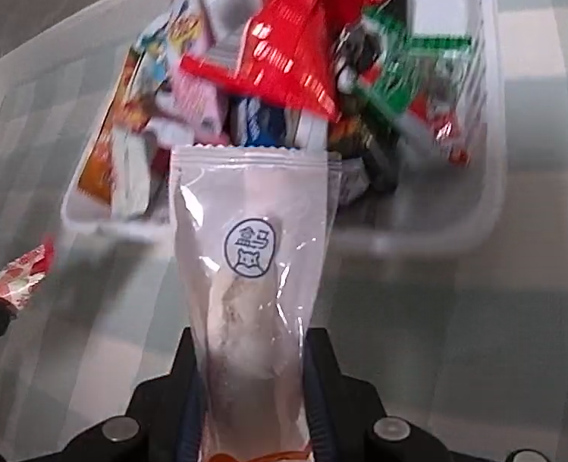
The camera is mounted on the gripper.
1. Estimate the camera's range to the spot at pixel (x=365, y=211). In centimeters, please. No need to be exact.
~19 cm
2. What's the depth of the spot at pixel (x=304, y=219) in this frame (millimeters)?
~115 mm
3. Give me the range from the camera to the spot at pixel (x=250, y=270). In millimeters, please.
~110 mm
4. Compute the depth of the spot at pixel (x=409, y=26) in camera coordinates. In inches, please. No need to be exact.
~9 in
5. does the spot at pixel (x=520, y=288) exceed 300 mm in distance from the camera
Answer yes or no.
no
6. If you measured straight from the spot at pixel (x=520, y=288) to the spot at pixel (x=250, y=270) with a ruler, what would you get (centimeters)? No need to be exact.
~12 cm
